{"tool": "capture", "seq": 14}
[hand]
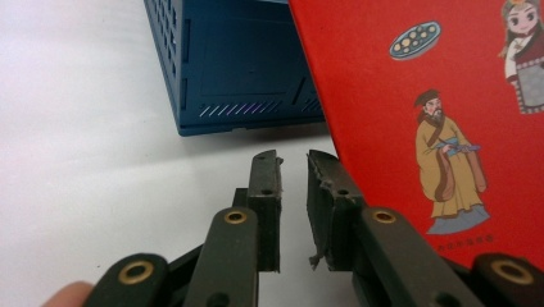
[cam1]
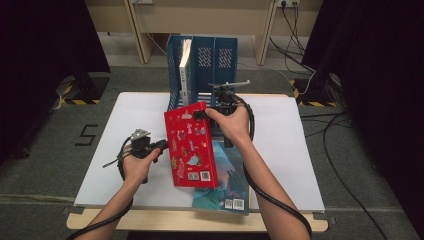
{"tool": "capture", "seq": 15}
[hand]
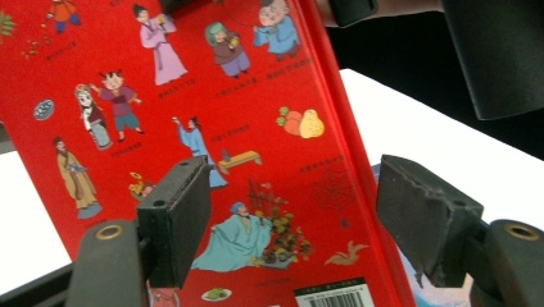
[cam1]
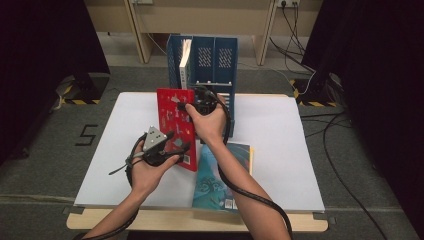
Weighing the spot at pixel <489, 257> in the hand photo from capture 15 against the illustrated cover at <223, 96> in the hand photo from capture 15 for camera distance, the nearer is the spot at pixel <489, 257> in the hand photo from capture 15.
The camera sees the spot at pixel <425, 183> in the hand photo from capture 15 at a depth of 0.09 m.
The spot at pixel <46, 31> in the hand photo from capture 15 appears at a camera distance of 0.12 m.
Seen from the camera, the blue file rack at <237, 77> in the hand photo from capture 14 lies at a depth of 0.18 m.
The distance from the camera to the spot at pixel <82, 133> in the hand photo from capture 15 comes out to 0.13 m.
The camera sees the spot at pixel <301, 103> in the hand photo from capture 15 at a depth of 0.09 m.
